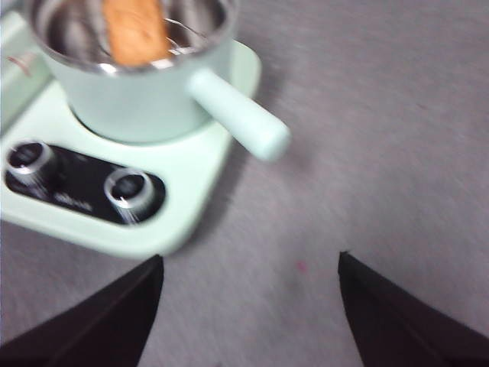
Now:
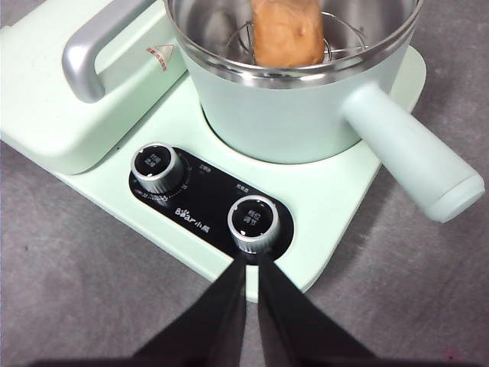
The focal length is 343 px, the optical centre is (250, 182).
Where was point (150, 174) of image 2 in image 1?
[25, 168]
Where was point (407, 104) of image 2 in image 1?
[244, 88]
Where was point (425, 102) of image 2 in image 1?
[267, 91]
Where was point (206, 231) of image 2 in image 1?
[88, 207]
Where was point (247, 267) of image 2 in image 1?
[130, 227]
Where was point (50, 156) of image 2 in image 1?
out of view
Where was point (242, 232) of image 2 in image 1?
[120, 198]
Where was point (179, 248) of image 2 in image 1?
[64, 226]
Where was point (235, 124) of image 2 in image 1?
[101, 112]
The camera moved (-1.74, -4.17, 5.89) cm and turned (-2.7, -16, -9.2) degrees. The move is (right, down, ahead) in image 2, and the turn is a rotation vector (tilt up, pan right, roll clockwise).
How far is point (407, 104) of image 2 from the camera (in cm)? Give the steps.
Match in image 1: (244, 88)
Lens distortion: small
With the camera's turn undone = (244, 88) rotated by (2.7, 16, 9.2) degrees = (360, 74)
Shift in x = 360 − 407 = -47 px
Pixels from centre = 360 − 250 = 110 px
Depth = (focal length × move right − pixels from centre × move ahead) / shift = (343 × (-1.74) − 110 × 5.89) / (-47) = (-596.82 − 647.9) / (-47) = -1244.72 / (-47) = 26.5 cm
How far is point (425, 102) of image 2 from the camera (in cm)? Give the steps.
Match in image 1: (267, 91)
Lens distortion: small
With the camera's turn undone = (267, 91) rotated by (2.7, 16, 9.2) degrees = (385, 79)
Shift in x = 385 − 425 = -40 px
Pixels from centre = 385 − 250 = 135 px
Depth = (focal length × move right − pixels from centre × move ahead) / shift = (343 × (-1.74) − 135 × 5.89) / (-40) = (-596.82 − 795.15) / (-40) = -1391.97 / (-40) = 34.8 cm
